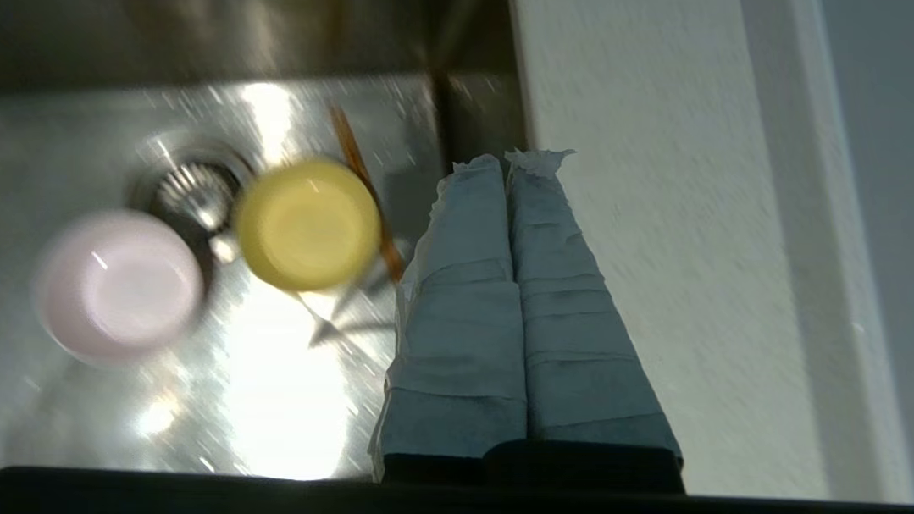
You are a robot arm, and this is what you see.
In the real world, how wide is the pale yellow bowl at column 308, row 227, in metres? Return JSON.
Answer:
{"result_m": 0.125}
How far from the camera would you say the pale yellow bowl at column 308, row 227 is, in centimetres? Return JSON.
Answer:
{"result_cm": 50.6}
